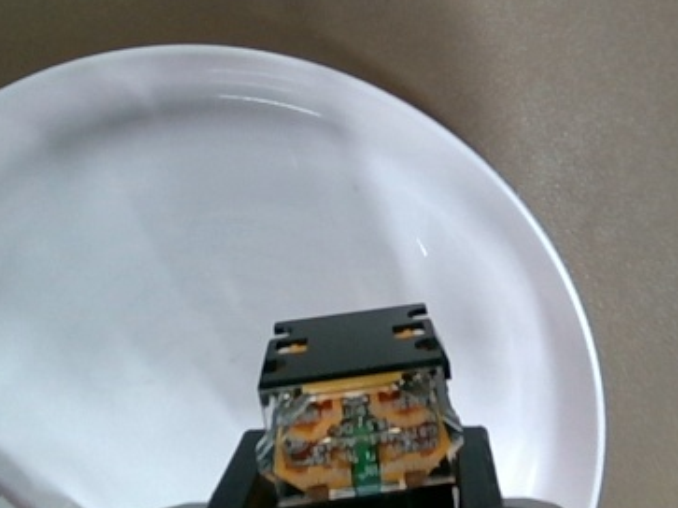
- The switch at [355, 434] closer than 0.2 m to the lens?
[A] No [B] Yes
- [B] Yes
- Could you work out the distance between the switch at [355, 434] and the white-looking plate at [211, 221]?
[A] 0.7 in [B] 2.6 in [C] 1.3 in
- [B] 2.6 in
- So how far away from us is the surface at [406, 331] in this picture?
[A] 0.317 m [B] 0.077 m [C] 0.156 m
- [C] 0.156 m
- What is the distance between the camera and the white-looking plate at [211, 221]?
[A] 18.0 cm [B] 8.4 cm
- [A] 18.0 cm
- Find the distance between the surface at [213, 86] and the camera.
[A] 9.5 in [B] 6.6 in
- [B] 6.6 in
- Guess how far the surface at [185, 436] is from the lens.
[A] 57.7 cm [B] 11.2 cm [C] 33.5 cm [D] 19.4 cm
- [D] 19.4 cm
